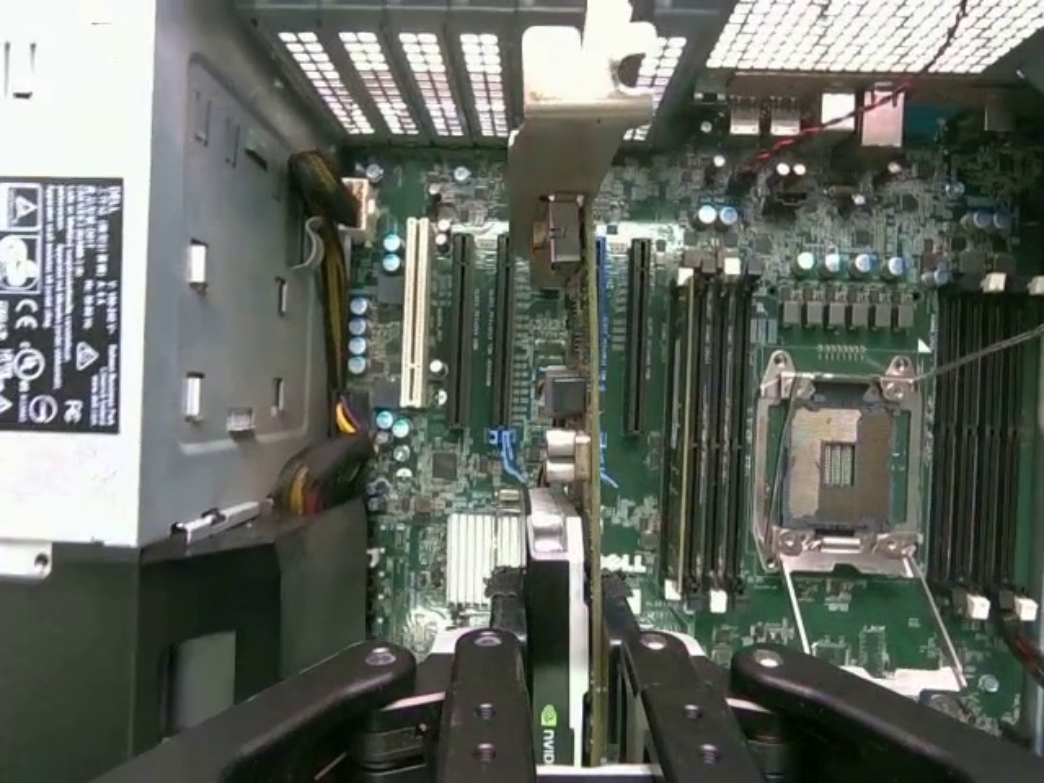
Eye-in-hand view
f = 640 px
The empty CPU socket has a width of 7.7 cm.
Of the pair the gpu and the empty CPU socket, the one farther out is the empty CPU socket.
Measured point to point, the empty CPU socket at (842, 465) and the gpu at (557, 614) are 22.0 cm apart.
